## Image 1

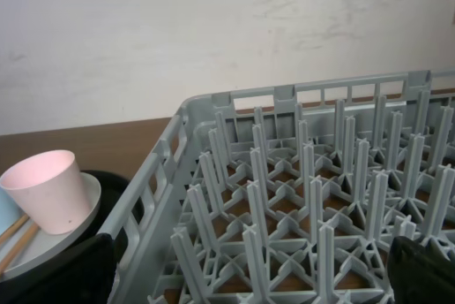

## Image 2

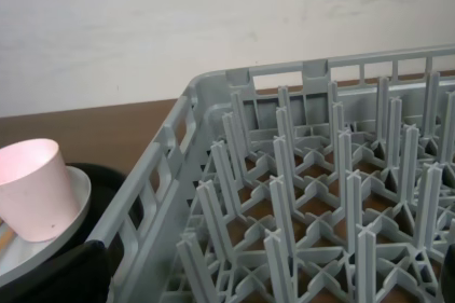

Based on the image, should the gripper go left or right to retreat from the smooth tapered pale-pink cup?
Right
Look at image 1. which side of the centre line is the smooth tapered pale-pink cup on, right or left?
Left
